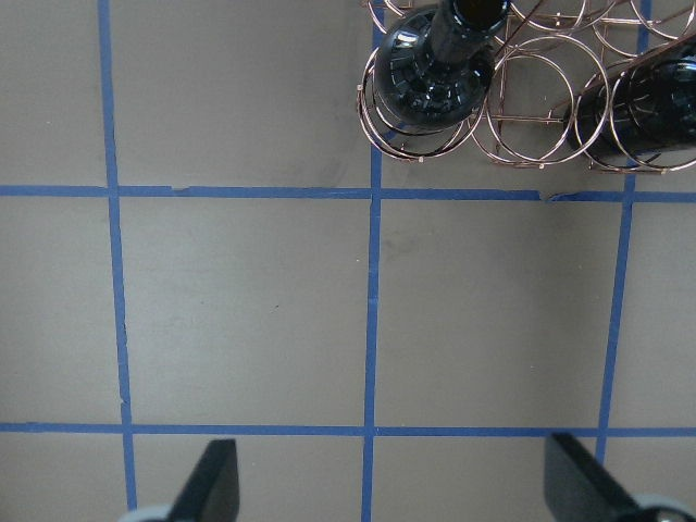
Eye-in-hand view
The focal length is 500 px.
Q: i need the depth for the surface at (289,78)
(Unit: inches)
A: around 17.7in
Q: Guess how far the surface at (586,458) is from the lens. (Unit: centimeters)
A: around 12.7cm
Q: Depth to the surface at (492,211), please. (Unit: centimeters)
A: around 47.1cm
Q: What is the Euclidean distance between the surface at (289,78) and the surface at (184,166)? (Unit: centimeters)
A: around 12.6cm
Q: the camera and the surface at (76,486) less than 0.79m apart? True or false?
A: true
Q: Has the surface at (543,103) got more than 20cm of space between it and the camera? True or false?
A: true
